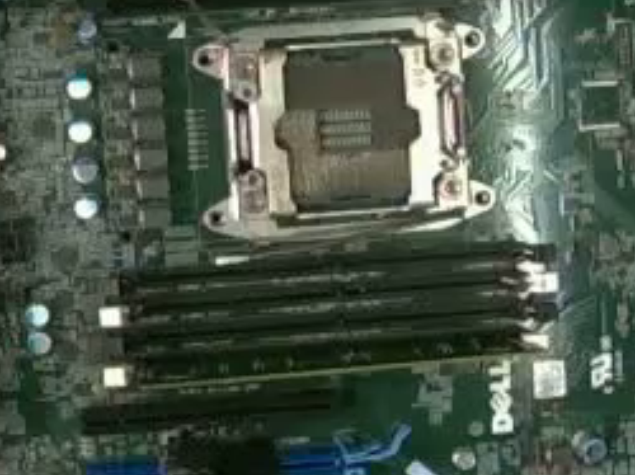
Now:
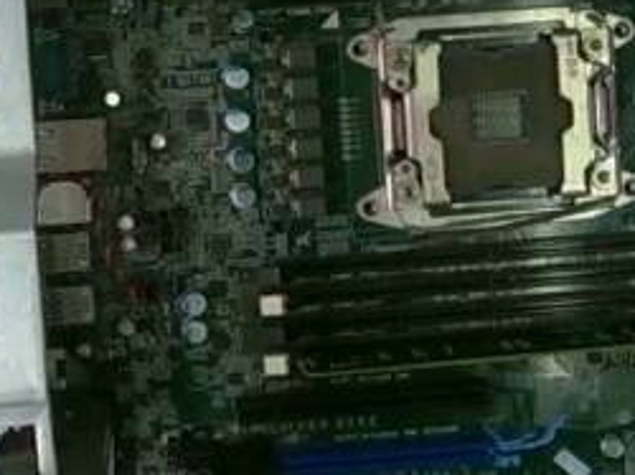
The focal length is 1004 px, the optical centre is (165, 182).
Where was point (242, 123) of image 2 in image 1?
[85, 133]
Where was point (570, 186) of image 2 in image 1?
[418, 197]
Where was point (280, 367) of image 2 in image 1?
[119, 378]
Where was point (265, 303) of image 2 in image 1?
[104, 314]
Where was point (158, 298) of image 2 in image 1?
[4, 309]
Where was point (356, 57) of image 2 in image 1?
[202, 67]
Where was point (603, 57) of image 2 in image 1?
[451, 66]
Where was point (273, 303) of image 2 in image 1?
[112, 314]
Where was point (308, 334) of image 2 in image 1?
[155, 345]
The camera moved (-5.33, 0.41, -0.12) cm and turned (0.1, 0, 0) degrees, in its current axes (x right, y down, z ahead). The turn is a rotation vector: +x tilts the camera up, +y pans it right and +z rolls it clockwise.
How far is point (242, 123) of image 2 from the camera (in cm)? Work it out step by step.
Match in image 1: (85, 133)
Lens distortion: small
Without the rotation = (85, 133) rotated by (-0.1, 0, 0) degrees = (85, 135)
Shift in x = 85 - 242 = -157 px
Pixels from centre = 85 - 165 = -80 px
Depth = (focal length * move right - pixels from centre * move ahead) / shift = (1004 * (-5.33) - (-80) * (-0.12)) / (-157) = (-5351.32 - 9.6) / (-157) = -5360.92 / (-157) = 34.1 cm
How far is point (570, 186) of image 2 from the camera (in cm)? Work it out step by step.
Match in image 1: (418, 197)
Lens distortion: small
Without the rotation = (418, 197) rotated by (-0.1, 0, 0) degrees = (418, 199)
Shift in x = 418 - 570 = -152 px
Pixels from centre = 418 - 165 = 253 px
Depth = (focal length * move right - pixels from centre * move ahead) / shift = (1004 * (-5.33) - 253 * (-0.12)) / (-152) = (-5351.32 - (-30.36)) / (-152) = -5320.96 / (-152) = 35.0 cm
